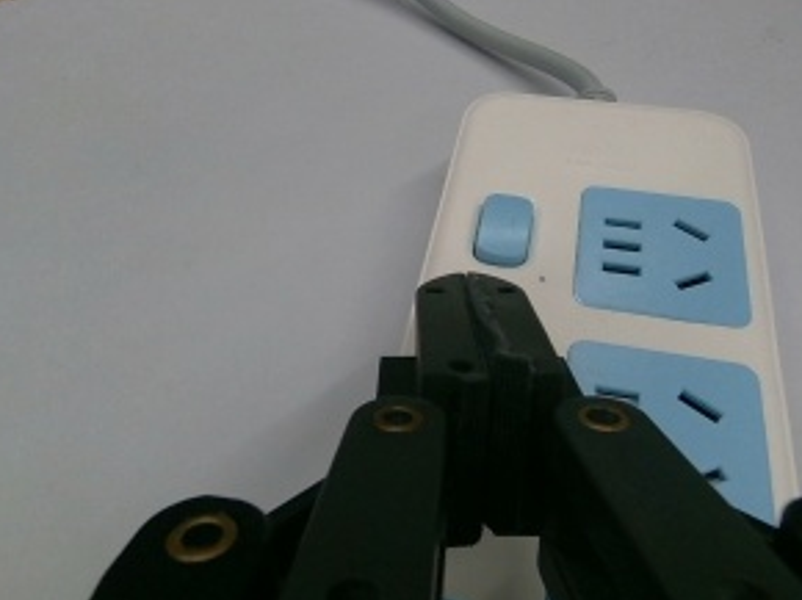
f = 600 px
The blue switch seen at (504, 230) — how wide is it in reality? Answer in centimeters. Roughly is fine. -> 1 centimeter
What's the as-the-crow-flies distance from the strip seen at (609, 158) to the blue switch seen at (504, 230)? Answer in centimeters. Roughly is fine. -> 4 centimeters
